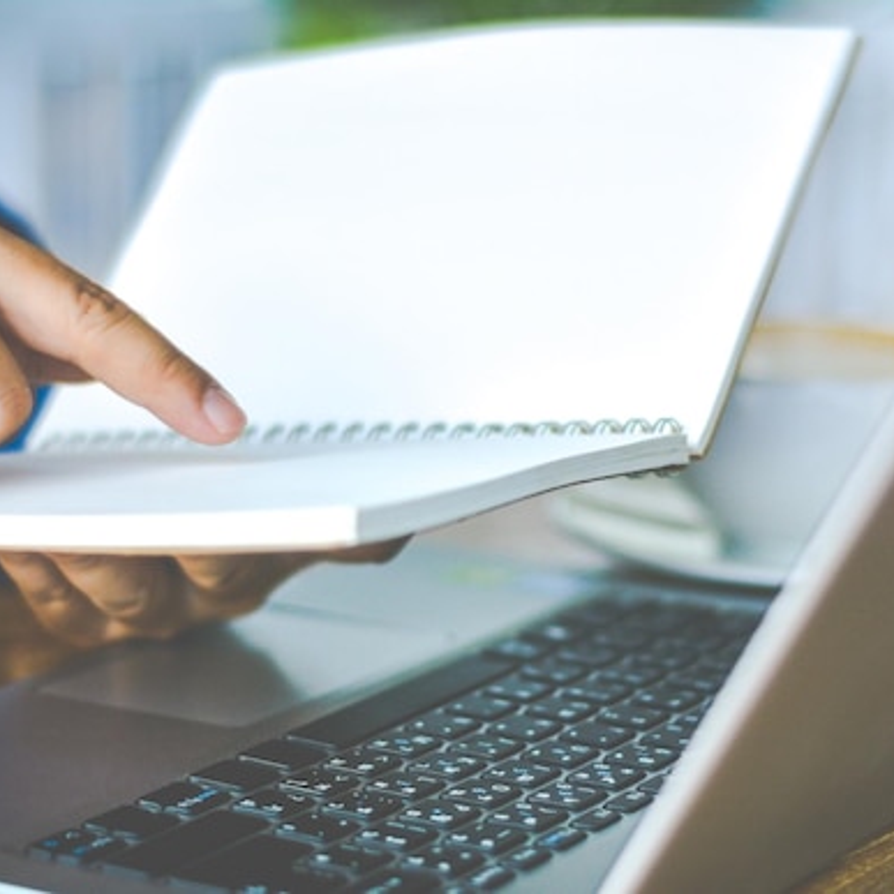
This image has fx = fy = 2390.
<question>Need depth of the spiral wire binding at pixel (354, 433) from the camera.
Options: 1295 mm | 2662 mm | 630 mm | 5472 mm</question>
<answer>630 mm</answer>
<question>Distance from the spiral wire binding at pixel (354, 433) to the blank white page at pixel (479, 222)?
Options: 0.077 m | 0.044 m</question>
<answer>0.077 m</answer>
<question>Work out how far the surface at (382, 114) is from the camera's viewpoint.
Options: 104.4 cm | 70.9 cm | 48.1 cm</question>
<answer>70.9 cm</answer>
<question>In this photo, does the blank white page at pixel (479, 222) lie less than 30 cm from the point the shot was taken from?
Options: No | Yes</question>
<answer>No</answer>
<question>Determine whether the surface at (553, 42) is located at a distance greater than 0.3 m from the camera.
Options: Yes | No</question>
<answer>Yes</answer>
